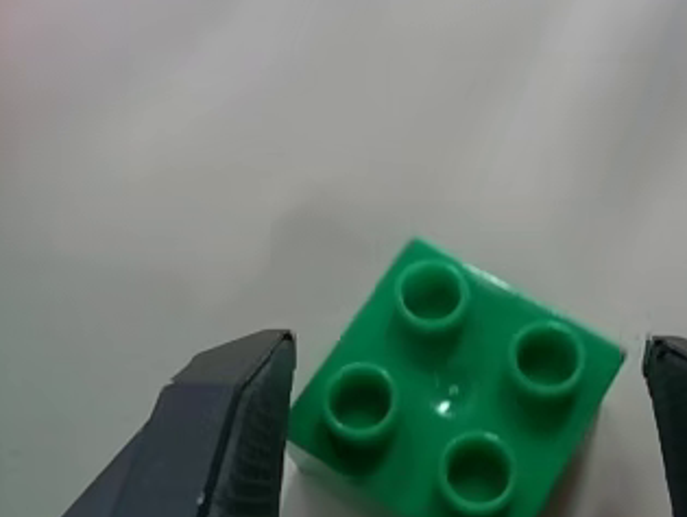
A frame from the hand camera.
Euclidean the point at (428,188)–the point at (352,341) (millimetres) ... 40
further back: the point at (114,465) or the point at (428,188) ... point at (428,188)
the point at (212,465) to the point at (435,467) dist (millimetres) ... 34
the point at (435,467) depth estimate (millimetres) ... 96
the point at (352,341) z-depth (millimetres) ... 108
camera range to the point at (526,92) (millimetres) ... 147
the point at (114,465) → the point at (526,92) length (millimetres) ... 102
